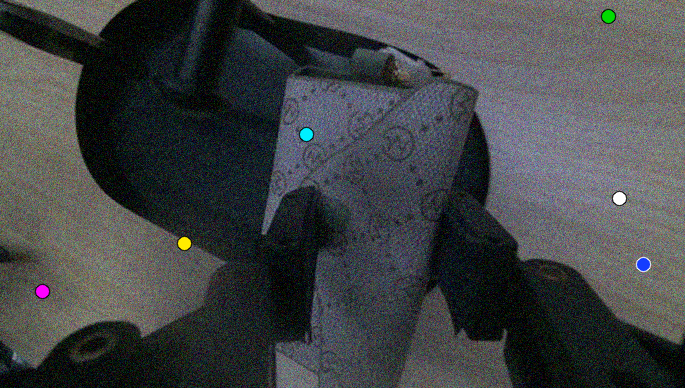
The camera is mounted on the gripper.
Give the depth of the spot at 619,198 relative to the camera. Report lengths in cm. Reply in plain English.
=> The camera's distance to the spot at 619,198 comes out to 18.2 cm.
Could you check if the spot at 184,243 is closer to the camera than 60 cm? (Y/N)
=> Y.
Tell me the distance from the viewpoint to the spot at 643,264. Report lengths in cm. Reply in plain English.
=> The spot at 643,264 is at a depth of 17.9 cm.
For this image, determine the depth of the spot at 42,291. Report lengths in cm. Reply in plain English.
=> The picture puts the spot at 42,291 at a depth of 31.1 cm.
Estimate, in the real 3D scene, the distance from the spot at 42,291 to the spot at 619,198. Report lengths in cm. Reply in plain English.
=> The spot at 42,291 and the spot at 619,198 are 44.0 cm apart.
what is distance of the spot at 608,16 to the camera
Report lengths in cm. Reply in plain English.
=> The spot at 608,16 lies at roughly 18.5 cm from the camera.
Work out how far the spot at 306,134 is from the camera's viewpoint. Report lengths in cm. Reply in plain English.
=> The camera sees the spot at 306,134 at a depth of 9.2 cm.
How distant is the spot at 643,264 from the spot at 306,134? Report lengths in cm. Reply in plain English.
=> The direct distance between the spot at 306,134 and the spot at 643,264 works out to 19.3 cm.
